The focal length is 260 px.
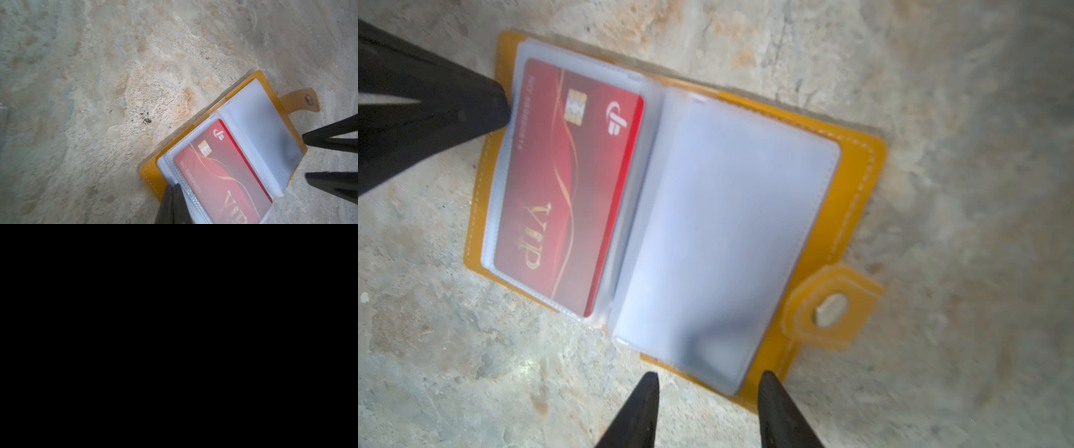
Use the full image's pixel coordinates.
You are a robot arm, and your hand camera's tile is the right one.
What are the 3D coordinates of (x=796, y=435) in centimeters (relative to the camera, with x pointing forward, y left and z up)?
(6.1, -2.0, -4.8)

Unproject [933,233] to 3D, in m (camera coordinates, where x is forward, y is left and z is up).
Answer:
(0.089, -0.072, -0.003)

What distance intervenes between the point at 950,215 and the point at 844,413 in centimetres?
7.7

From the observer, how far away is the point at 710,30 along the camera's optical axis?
0.321 ft

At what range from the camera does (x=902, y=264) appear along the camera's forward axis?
0.092 meters

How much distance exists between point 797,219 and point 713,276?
0.037m

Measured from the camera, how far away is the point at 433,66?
0.087 metres

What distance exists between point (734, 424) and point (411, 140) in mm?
165

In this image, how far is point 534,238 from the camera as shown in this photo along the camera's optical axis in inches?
4.24

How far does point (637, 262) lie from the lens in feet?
0.334

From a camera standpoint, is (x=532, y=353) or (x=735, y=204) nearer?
(x=735, y=204)

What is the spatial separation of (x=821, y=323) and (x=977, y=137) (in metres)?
0.073

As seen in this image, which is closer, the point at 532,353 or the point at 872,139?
the point at 872,139

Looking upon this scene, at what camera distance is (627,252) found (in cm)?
10.2

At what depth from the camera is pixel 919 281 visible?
0.091 metres

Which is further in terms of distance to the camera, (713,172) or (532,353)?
(532,353)

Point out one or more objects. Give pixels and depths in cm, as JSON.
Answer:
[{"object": "red VIP credit card", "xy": [565, 191], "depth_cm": 10.2}, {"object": "mustard-yellow card holder", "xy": [855, 171], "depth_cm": 9.1}]

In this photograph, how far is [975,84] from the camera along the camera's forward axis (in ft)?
0.277
